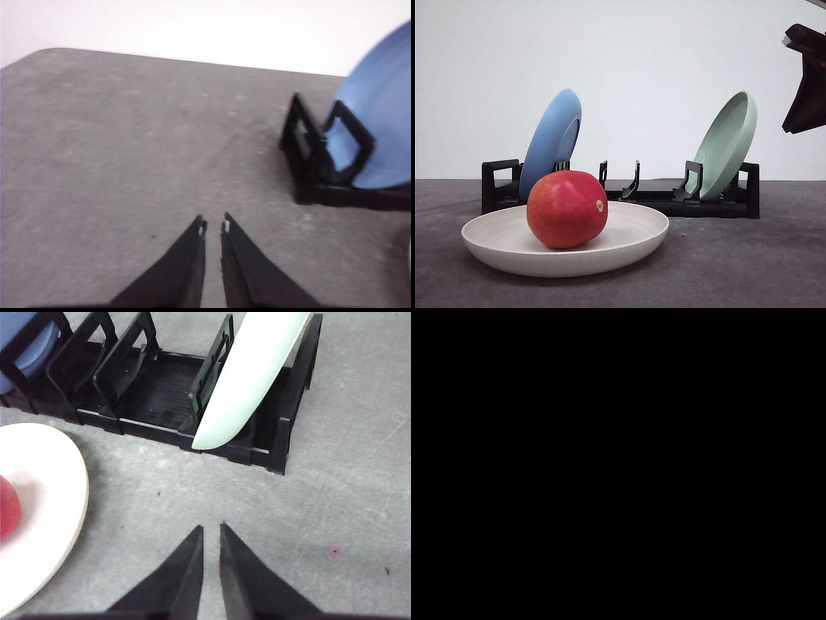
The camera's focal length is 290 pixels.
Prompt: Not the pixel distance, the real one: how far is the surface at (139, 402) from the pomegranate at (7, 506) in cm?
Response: About 16.2 cm.

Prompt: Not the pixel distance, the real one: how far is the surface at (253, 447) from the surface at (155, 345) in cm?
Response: About 17.6 cm.

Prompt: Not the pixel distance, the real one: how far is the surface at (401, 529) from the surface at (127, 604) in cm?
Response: About 23.0 cm.

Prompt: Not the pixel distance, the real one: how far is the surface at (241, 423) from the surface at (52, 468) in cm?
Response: About 22.7 cm.

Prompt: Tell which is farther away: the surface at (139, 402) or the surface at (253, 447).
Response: The surface at (139, 402).

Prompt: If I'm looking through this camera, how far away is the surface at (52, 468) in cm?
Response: About 30.7 cm.

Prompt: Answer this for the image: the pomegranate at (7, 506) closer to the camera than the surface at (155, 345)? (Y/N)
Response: Y.

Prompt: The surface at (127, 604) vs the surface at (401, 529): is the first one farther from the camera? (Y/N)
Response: N.

